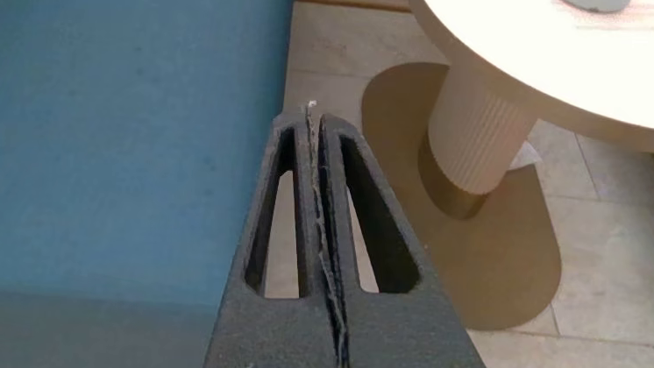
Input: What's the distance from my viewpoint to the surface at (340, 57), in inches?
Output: 60.8
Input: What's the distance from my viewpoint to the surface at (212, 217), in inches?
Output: 24.9
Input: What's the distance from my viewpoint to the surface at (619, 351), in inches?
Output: 44.0
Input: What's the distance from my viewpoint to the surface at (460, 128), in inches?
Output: 41.5
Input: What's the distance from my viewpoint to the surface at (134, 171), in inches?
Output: 25.7
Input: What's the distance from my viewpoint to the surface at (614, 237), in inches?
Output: 50.2
